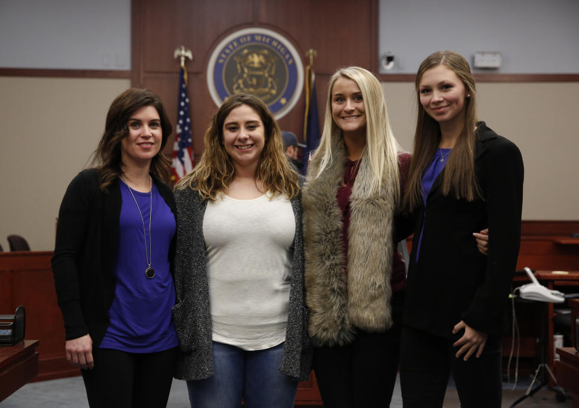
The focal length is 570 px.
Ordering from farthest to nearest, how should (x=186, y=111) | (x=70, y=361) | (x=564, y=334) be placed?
(x=186, y=111), (x=564, y=334), (x=70, y=361)

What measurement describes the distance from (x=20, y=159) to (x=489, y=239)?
6158 millimetres

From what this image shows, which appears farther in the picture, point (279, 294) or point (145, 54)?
point (145, 54)

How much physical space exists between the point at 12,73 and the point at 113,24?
1264 mm

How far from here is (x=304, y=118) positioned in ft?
21.5

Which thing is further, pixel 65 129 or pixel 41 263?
pixel 65 129

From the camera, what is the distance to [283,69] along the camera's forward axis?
6613 mm

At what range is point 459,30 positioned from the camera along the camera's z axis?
21.8 feet

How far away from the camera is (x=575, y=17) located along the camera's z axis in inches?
262

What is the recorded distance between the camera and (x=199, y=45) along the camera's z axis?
657cm

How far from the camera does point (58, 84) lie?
21.5 ft

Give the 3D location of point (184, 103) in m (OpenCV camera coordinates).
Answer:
(-1.18, -1.13, 6.45)

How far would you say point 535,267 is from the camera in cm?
473

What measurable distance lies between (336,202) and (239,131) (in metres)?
0.42

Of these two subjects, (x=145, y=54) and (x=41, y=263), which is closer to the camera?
(x=41, y=263)

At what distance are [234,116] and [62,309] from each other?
0.84 m

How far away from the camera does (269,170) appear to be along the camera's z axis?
2008 millimetres

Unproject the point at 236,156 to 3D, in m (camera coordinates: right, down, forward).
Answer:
(-0.19, -0.16, 1.98)

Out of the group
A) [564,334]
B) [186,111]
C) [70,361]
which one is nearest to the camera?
[70,361]

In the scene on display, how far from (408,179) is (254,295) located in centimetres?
63

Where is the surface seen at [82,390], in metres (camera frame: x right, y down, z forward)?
(-1.54, 1.39, 4.25)

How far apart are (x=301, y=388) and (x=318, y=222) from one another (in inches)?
74.0

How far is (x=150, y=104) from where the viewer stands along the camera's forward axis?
1970mm
